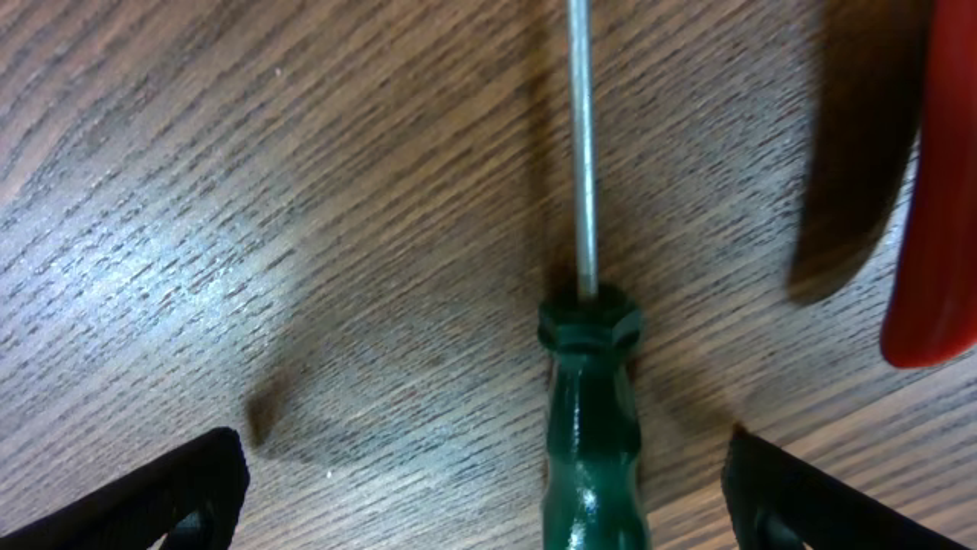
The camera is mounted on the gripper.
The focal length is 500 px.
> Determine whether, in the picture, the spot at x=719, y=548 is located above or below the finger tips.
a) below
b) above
a) below
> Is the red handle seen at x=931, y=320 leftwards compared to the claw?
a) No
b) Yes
a) No
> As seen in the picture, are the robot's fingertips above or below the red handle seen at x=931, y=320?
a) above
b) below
b) below
